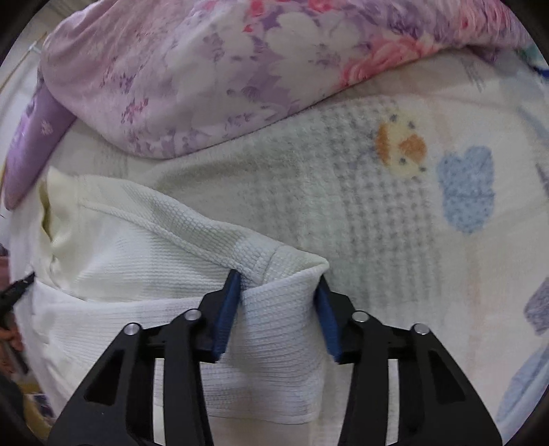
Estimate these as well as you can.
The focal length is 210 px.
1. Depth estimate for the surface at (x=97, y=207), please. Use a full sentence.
From the viewpoint of this photo, the surface at (x=97, y=207) is 13.3 cm away.
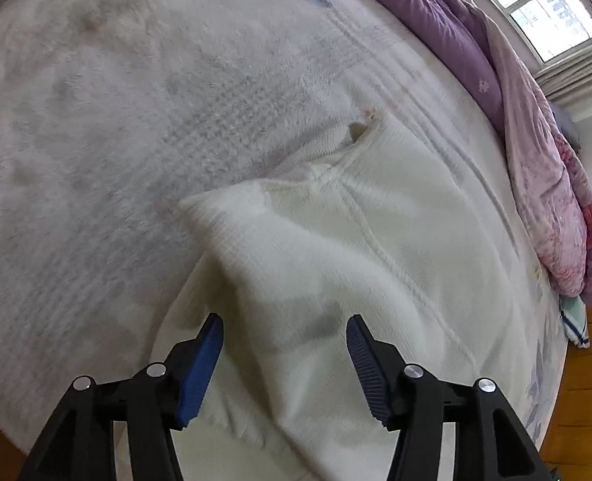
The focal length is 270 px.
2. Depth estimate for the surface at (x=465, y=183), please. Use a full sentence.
From the viewpoint of this photo, the surface at (x=465, y=183) is 33.6 cm away.
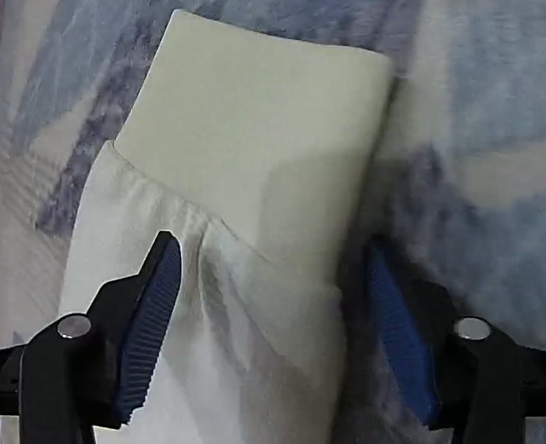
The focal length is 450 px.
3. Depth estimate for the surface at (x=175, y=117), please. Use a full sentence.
From the viewpoint of this photo, the surface at (x=175, y=117) is 15.1 cm away.
